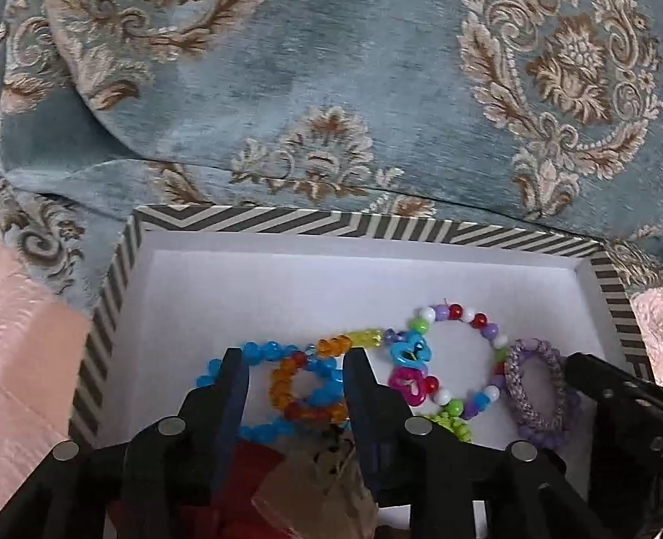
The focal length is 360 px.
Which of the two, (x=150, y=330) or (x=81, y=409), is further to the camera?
(x=150, y=330)

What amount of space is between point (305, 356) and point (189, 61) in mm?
192

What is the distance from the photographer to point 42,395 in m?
0.13

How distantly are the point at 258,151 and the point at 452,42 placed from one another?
14.6 cm

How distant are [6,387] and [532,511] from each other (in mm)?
213

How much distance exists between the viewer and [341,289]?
7.85 inches

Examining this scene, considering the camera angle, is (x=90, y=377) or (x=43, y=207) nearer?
(x=90, y=377)

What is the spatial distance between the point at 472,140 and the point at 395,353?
0.483 ft

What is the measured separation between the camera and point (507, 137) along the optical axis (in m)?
0.22

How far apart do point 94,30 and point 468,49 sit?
234mm

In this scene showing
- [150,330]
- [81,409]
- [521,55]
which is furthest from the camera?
[521,55]

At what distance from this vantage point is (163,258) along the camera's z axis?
0.615 ft

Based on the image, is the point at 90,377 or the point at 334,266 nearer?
the point at 90,377

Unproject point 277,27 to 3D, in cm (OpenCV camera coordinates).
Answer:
(-2.9, -14.4, 17.5)

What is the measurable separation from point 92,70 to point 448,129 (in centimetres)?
22.9

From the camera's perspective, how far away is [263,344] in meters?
0.17

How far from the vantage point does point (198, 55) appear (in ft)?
0.61

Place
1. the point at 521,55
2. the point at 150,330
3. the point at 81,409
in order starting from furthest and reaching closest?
the point at 521,55 > the point at 150,330 > the point at 81,409

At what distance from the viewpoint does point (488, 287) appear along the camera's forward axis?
0.22m

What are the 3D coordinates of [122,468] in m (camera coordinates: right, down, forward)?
(-0.045, 0.045, 0.060)

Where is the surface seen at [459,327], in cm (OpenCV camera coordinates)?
(7.7, 3.4, 20.2)

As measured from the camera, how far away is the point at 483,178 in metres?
0.23

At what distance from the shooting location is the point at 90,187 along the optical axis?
189 millimetres
